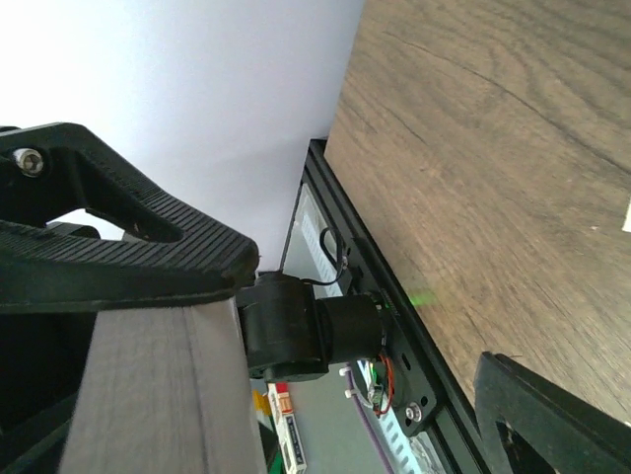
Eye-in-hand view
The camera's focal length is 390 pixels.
point (x=458, y=197) z distance from camera ... 28.4 cm
point (x=583, y=170) depth (from camera) ... 19.7 cm
sensor-to-point (x=146, y=204) distance ... 8.9 cm
real distance point (x=458, y=197) to point (x=146, y=204) ... 24.5 cm
point (x=547, y=435) distance to camera ... 6.6 cm
point (x=280, y=180) depth ... 61.7 cm
point (x=507, y=424) distance from lens ... 8.0 cm
point (x=483, y=415) camera range ... 9.0 cm
